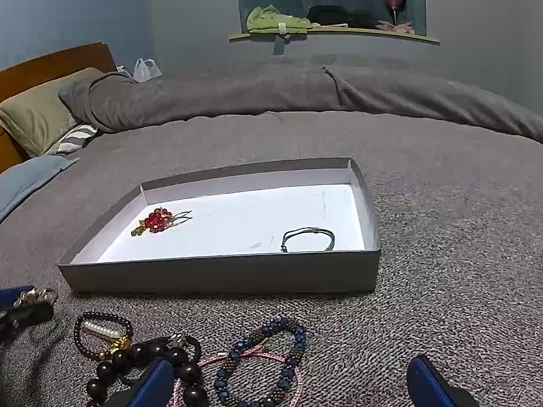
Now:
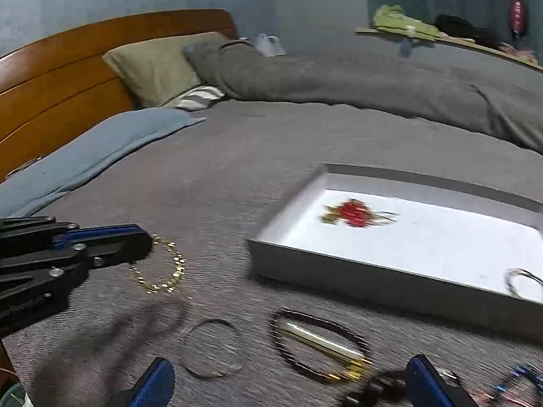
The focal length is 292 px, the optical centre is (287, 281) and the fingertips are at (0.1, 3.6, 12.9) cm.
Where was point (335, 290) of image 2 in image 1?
[129, 290]
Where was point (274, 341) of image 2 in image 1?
[75, 337]
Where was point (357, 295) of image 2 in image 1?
[147, 289]
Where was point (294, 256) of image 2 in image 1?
[92, 270]
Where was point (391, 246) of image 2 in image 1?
[181, 240]
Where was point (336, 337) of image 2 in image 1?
[112, 325]
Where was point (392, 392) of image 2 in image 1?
[132, 359]
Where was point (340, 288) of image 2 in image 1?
[132, 287]
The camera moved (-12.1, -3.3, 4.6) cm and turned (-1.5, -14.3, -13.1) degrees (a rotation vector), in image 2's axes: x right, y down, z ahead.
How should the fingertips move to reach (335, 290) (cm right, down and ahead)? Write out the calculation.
Same point in image 1: (129, 290)
Lens distortion: too large to triangulate
Depth by eye ≈ 20.9 cm
Right of the camera = (x − centre x) × depth / focal length = (335 − 287) × 20.9 / 292 = 3.4 cm
Down from the camera = (y − centre y) × depth / focal length = (290 − 281) × 20.9 / 292 = 0.6 cm
From the fingertips = (right, down, depth) − fingertips = (3.4, 0.6, 20.9) − (0.1, 3.6, 12.9) = (3.3, -3.0, 8.0) cm
If I closed now, would that point be between the fingertips? no
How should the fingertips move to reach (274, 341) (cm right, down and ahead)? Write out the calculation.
Same point in image 1: (75, 337)
Lens distortion: too large to triangulate
Depth by eye ≈ 18.7 cm
Right of the camera = (x − centre x) × depth / focal length = (274 − 287) × 18.7 / 292 = -0.8 cm
Down from the camera = (y − centre y) × depth / focal length = (341 − 281) × 18.7 / 292 = 3.8 cm
From the fingertips = (right, down, depth) − fingertips = (-0.8, 3.8, 18.7) − (0.1, 3.6, 12.9) = (-0.9, 0.2, 5.8) cm
If I closed now, would that point be between the fingertips? no
